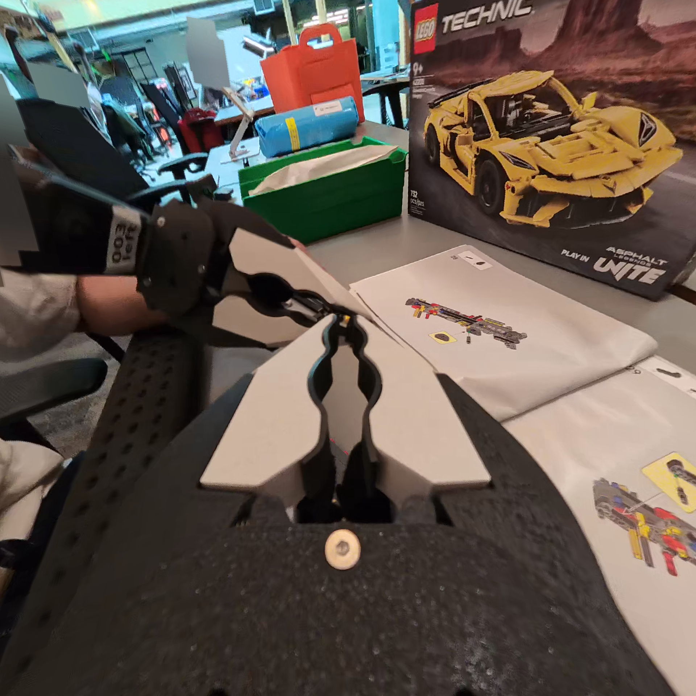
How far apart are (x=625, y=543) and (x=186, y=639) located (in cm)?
23.7

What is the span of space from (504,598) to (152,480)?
2.77 inches

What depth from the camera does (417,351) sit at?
0.274 metres

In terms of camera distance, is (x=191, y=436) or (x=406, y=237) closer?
(x=191, y=436)

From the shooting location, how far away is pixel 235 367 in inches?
13.25

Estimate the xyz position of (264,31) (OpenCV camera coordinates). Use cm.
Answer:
(-141.6, -538.8, 496.9)

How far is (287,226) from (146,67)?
22.234 ft

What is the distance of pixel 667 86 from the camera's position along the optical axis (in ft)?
0.758

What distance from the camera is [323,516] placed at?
20.4cm

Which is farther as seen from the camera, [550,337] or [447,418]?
[550,337]

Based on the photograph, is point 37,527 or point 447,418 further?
point 37,527

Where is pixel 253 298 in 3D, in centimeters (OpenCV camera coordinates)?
(-6.2, -3.2, 19.2)

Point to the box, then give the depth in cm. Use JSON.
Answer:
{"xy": [546, 132], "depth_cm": 31.1}

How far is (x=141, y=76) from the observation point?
476.0 centimetres

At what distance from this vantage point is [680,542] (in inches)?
6.55

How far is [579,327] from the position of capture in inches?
10.99

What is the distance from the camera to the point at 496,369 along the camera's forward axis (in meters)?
0.248

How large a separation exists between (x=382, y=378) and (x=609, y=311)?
13.23 inches
